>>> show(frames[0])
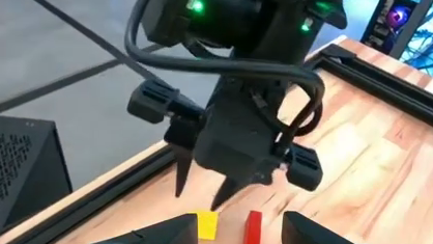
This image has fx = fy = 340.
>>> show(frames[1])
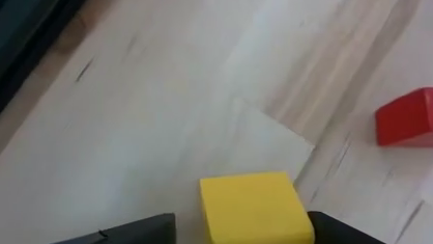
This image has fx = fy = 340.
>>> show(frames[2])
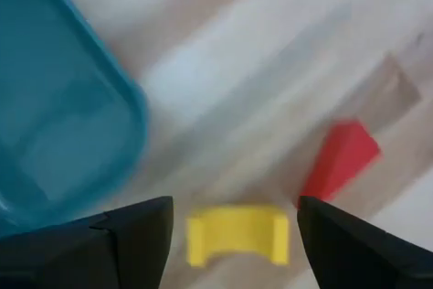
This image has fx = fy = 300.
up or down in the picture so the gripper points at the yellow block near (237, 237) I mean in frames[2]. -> down
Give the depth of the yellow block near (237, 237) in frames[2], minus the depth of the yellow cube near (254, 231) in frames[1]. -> 0.091 meters
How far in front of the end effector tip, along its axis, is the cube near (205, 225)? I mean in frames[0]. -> approx. 0.246 meters
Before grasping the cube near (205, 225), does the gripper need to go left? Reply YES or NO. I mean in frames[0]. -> YES
